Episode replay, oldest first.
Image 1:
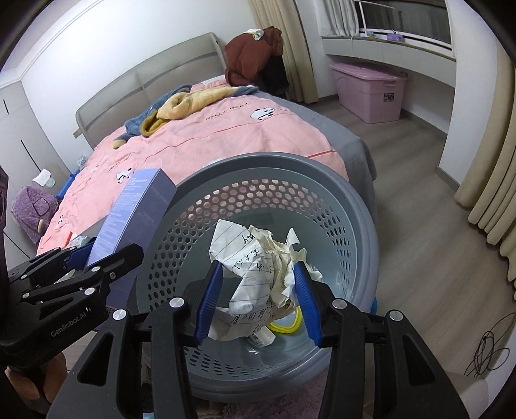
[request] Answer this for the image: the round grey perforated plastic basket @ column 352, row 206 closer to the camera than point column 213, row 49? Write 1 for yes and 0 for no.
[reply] 1
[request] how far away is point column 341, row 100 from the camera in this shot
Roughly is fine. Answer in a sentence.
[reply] The camera is 1.6 m from point column 341, row 100.
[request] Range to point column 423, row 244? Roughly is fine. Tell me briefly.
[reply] Roughly 0.7 m from the viewpoint.
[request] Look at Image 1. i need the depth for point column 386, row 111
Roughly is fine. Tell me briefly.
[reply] Close to 1.3 m.
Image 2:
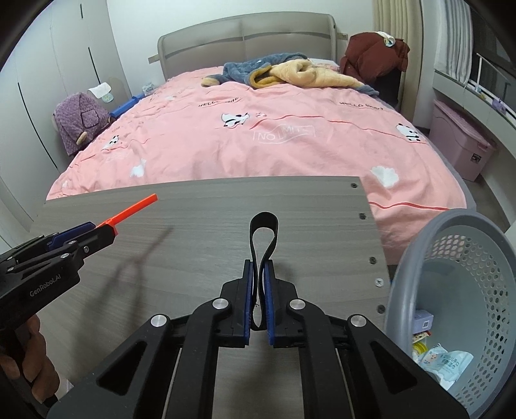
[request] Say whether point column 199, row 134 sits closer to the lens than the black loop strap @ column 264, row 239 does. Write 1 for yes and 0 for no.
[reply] 0
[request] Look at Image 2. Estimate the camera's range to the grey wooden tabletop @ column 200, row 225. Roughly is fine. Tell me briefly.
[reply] Roughly 0.2 m from the viewpoint.
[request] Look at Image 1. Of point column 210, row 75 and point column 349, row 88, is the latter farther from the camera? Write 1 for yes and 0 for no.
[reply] 0
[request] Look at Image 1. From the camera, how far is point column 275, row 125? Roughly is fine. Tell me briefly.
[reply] Approximately 0.5 m.
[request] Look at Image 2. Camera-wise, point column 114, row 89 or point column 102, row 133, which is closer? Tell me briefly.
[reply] Point column 102, row 133, it seems.
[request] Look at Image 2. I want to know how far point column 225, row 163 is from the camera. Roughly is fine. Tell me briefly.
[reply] Close to 0.4 m.
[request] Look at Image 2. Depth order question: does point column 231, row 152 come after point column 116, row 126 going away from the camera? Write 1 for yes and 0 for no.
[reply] 0
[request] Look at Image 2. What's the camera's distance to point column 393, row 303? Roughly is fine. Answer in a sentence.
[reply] I'd say 0.1 m.
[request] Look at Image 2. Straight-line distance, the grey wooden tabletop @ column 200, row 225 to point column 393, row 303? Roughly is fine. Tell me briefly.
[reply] Around 0.2 m.
